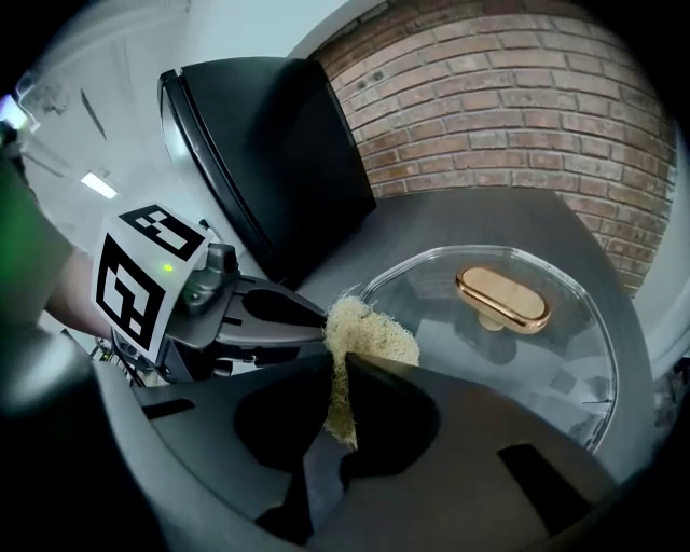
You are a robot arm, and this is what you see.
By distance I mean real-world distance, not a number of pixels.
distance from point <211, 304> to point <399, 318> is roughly 19 centimeters
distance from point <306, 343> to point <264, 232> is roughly 23 centimeters
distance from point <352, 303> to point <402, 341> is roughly 4 centimeters
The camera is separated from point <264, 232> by 27 centimeters.
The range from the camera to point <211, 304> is 9 centimeters.
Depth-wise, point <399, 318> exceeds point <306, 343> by 7 centimeters.
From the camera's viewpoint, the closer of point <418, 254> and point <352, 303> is point <352, 303>.
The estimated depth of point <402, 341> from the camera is 9 centimeters.
